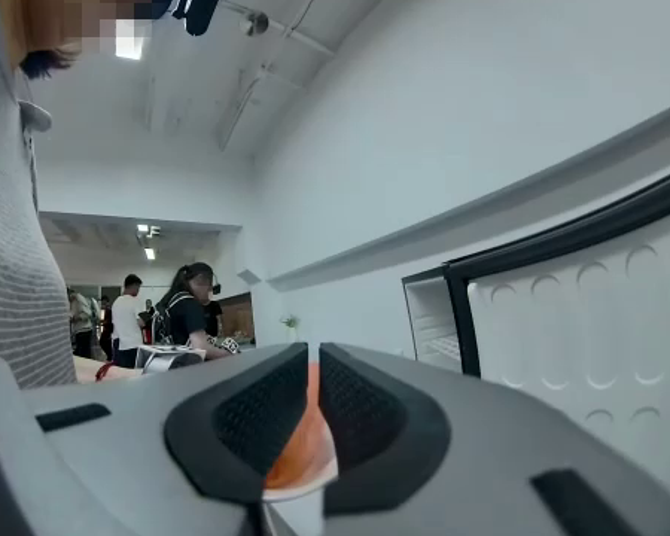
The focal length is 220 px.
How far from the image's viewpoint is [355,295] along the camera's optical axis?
1606mm

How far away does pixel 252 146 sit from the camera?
247.0 cm

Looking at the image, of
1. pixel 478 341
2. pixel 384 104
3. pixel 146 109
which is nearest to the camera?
pixel 478 341

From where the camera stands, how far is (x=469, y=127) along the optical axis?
79.7cm

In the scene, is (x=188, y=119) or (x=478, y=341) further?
(x=188, y=119)

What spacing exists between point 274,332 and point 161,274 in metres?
3.860

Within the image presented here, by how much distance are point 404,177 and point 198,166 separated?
94.50 inches

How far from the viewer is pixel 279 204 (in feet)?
7.005

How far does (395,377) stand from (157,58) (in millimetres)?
2596

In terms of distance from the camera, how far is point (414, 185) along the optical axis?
1041 mm

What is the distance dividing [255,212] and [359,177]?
170.8 centimetres

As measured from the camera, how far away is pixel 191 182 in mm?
2136

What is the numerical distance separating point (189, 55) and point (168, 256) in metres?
4.569

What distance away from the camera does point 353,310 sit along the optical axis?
163.2 centimetres

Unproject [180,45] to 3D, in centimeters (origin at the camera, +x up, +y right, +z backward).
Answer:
(183.8, -124.5, -105.4)

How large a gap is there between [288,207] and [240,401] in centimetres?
205.7

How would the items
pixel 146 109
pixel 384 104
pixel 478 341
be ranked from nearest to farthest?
pixel 478 341 < pixel 384 104 < pixel 146 109

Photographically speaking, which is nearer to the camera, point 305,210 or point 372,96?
point 372,96

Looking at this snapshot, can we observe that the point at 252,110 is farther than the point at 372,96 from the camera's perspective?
Yes

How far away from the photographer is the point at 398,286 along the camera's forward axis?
4.368 feet

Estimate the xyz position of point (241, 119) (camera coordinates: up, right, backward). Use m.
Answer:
(1.612, -0.994, -1.995)

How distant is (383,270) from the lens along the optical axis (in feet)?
4.615

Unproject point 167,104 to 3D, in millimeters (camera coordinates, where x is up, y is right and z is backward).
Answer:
(1722, -1774, -1622)
